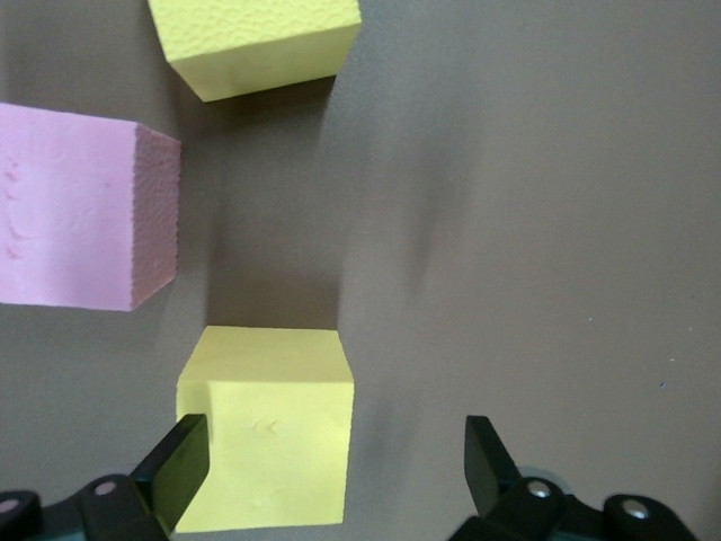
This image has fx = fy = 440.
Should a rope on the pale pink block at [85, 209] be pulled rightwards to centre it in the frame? Yes
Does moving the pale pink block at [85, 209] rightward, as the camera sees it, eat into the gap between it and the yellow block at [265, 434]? Yes
